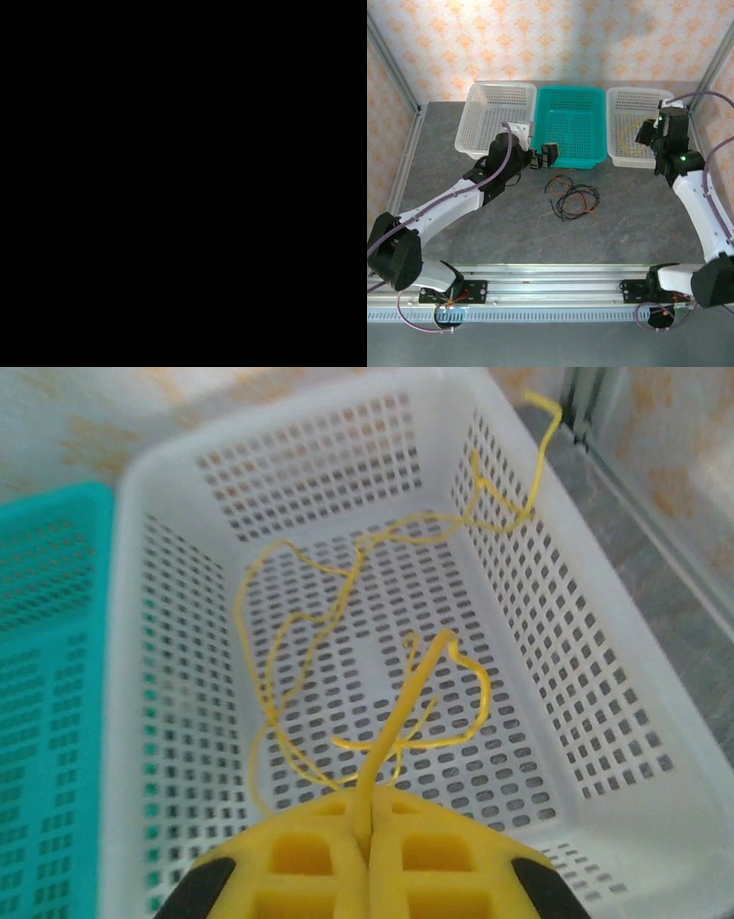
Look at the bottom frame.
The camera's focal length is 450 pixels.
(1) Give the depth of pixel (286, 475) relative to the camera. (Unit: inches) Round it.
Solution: 14
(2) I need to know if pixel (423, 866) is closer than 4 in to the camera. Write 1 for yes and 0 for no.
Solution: 1
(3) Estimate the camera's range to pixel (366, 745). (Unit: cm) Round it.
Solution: 29
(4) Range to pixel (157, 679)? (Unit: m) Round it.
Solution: 0.26
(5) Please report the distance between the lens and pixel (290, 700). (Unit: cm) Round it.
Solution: 33
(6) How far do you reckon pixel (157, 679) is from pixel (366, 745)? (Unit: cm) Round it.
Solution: 13
